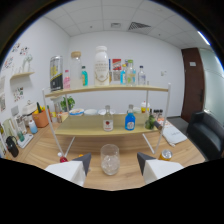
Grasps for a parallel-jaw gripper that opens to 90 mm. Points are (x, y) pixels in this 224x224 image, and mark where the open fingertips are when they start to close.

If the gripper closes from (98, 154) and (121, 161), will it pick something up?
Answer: Yes

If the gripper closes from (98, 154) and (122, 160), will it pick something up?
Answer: Yes

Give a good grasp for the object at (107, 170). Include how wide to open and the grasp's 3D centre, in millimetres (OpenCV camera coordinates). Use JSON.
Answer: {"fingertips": [[98, 155], [121, 154]], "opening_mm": 84, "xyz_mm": [-7, 149, 280]}

